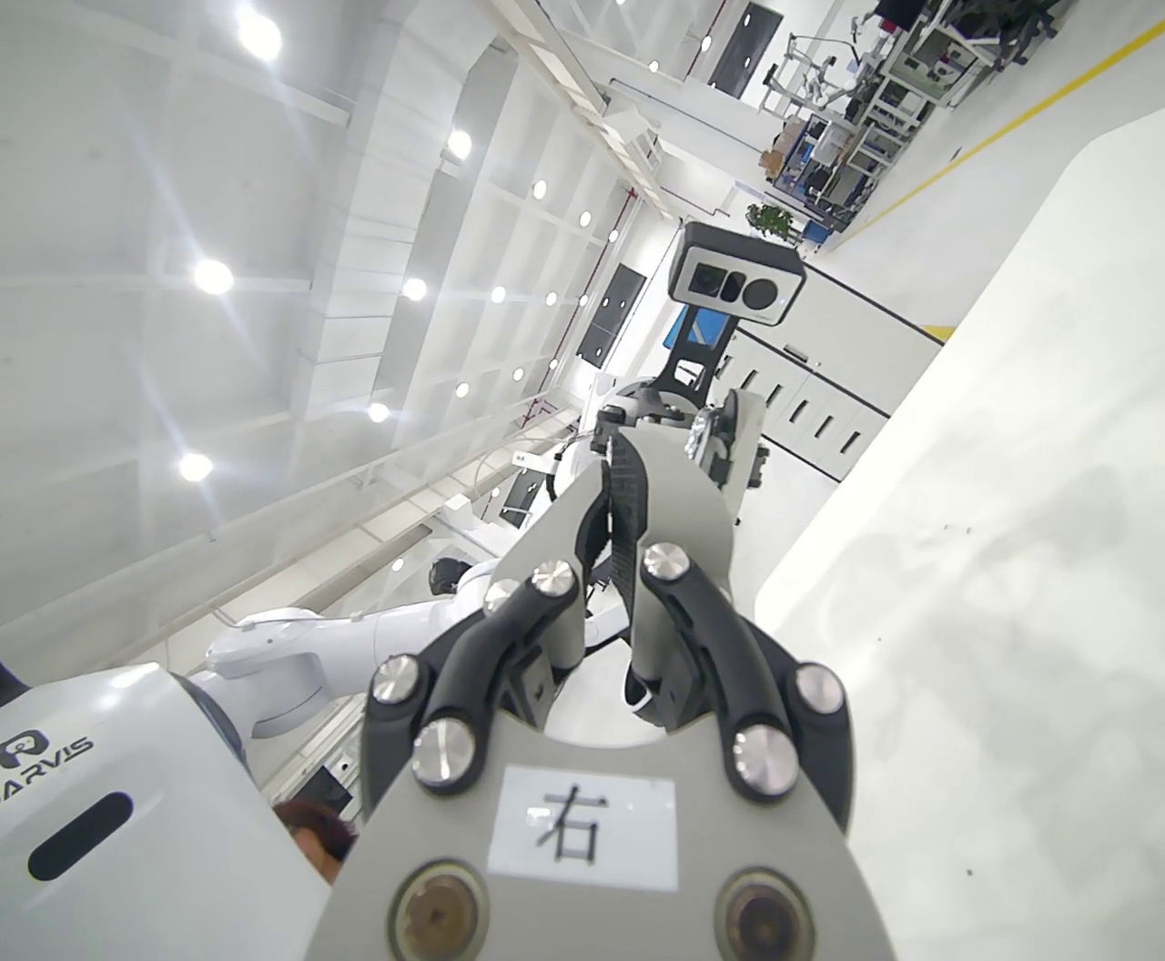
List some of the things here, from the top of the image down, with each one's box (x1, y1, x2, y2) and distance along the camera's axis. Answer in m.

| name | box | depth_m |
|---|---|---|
| ceiling light | [238, 8, 281, 62] | 2.127 |
| cardboard box | [758, 149, 785, 177] | 4.605 |
| ceiling light | [193, 259, 234, 295] | 2.626 |
| ceiling light | [178, 451, 213, 482] | 3.138 |

